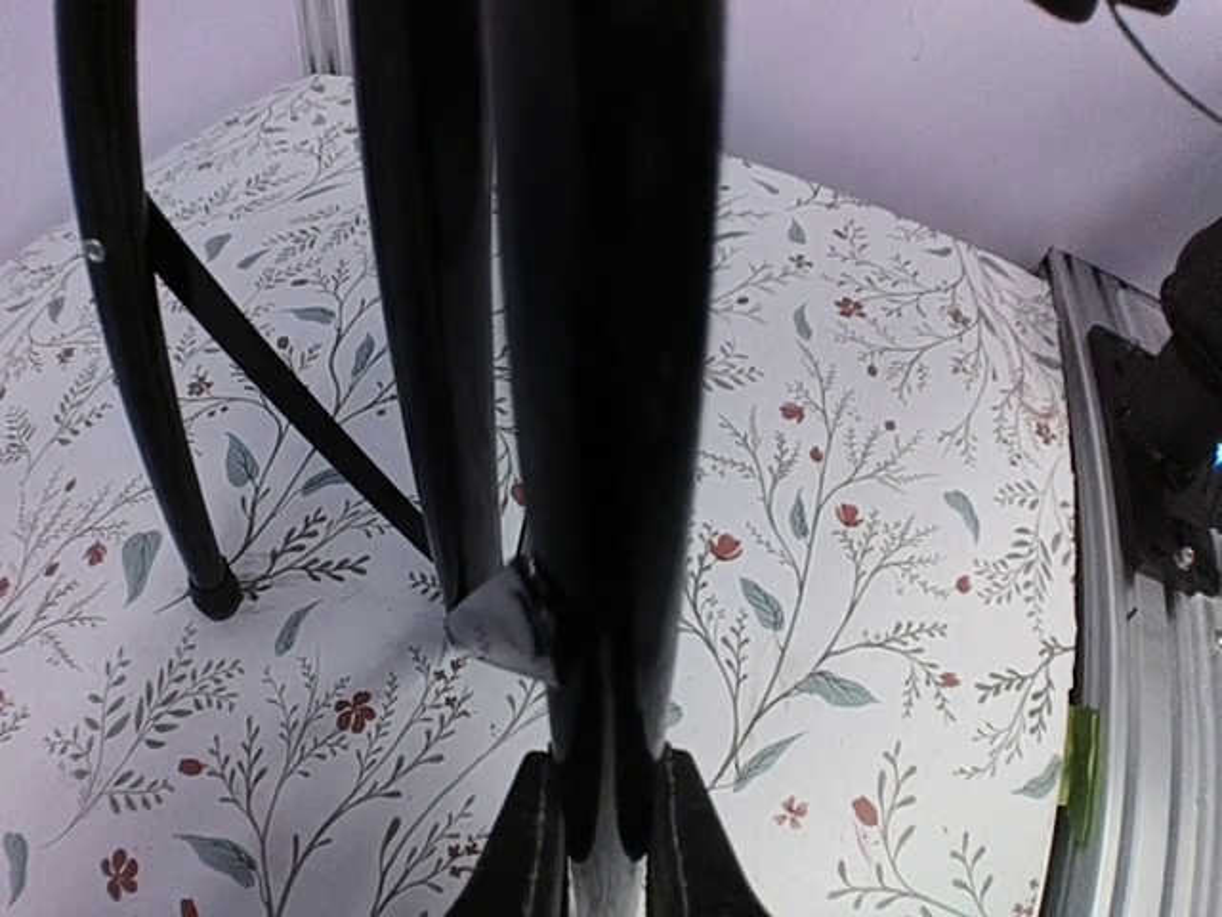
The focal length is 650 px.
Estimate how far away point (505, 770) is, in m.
0.182
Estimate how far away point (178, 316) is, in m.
0.304
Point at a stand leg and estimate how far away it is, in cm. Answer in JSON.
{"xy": [417, 48], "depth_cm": 6.8}
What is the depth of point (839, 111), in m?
0.432
